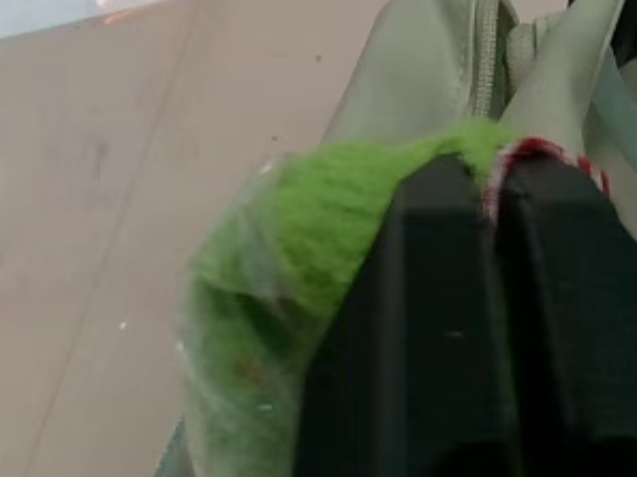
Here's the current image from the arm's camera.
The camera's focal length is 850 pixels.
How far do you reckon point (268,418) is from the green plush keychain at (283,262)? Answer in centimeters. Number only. 1.6
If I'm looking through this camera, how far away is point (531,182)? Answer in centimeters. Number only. 7.9
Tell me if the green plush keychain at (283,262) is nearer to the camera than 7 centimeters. no
